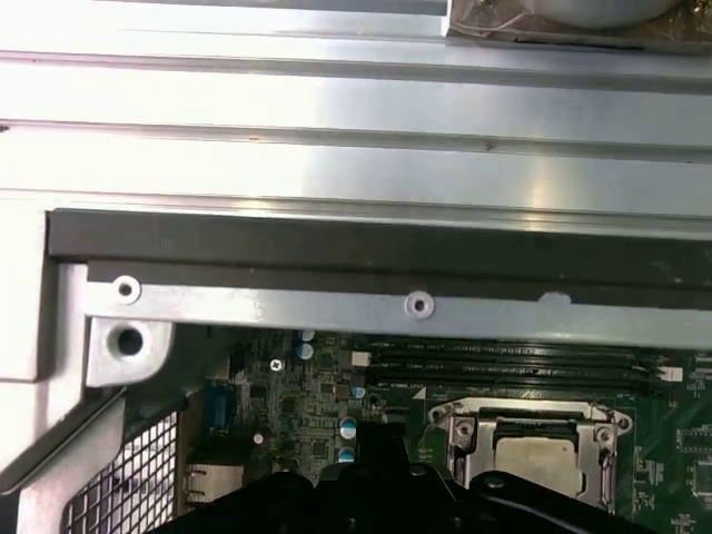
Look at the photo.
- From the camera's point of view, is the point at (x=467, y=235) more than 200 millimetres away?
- Nope
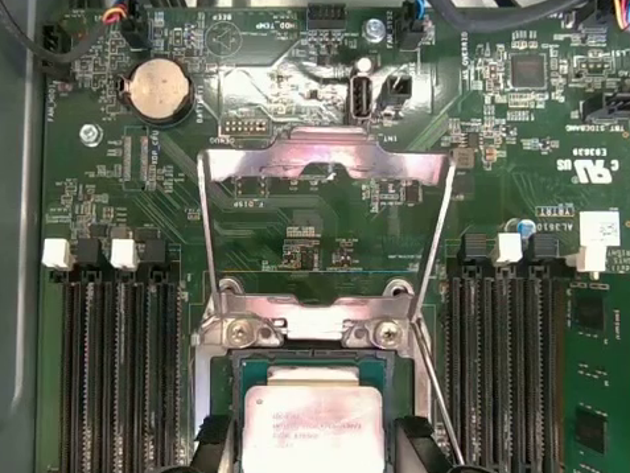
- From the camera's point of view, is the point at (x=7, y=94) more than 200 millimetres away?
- Nope
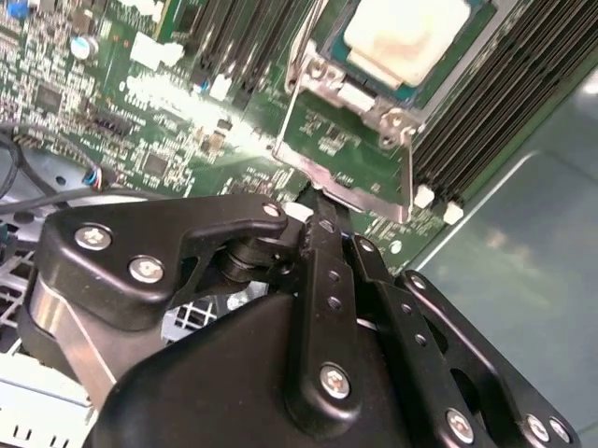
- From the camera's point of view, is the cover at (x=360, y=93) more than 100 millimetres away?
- Yep
